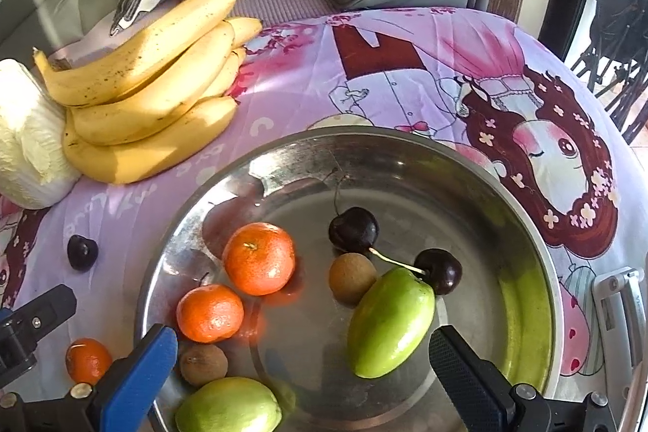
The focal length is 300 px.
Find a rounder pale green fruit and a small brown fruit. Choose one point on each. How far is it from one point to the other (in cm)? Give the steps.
Rounder pale green fruit: pixel (233, 411), depth ≈ 12.6 cm
Small brown fruit: pixel (351, 275), depth ≈ 15.6 cm
Difference in the image plane ≈ 8.6 cm
Depth difference = 15.6 - 12.6 = 3.0 cm
Distance = sqrt(difference in the image plane^2 + depth difference^2) = sqrt(8.6^2 + 3.0^2) = 9.1 cm
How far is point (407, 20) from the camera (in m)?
0.280
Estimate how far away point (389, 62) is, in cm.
24.8
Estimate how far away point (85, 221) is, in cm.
22.8
